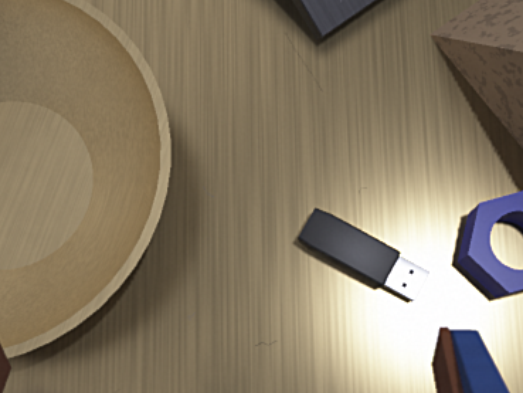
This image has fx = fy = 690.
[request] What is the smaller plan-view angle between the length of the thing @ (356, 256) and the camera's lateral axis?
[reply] 30°
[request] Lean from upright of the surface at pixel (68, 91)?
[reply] 56°
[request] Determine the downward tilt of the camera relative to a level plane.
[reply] 75°
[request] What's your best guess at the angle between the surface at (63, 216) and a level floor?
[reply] 0°
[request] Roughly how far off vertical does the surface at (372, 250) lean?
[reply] 90°
